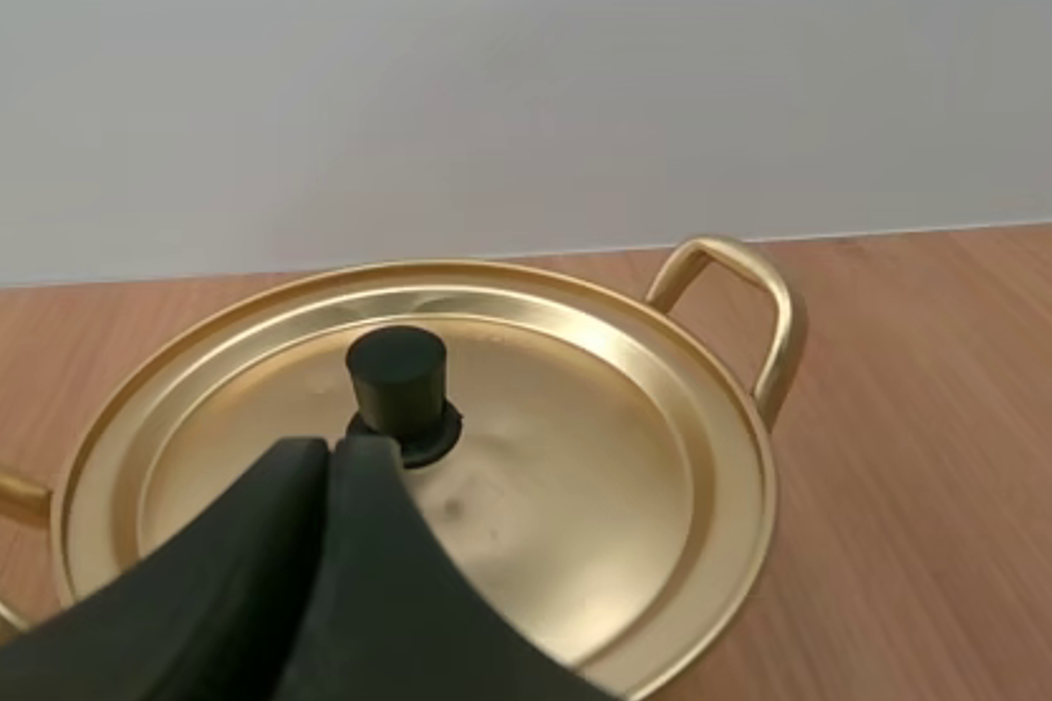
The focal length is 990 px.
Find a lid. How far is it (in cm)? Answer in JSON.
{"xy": [601, 490], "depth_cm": 22.5}
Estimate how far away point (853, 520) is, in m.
0.298
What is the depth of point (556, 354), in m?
0.274
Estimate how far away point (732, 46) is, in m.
0.404
